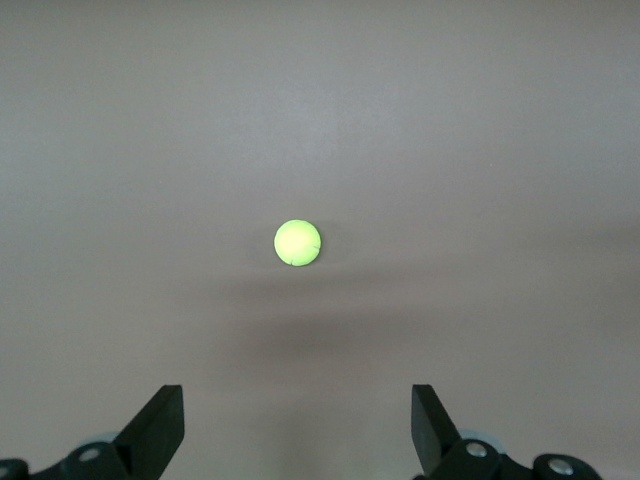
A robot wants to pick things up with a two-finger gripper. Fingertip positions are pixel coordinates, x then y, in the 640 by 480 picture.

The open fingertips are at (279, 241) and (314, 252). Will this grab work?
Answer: No

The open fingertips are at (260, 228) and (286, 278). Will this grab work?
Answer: No

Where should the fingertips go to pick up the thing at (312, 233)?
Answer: [[272, 227], [323, 255]]

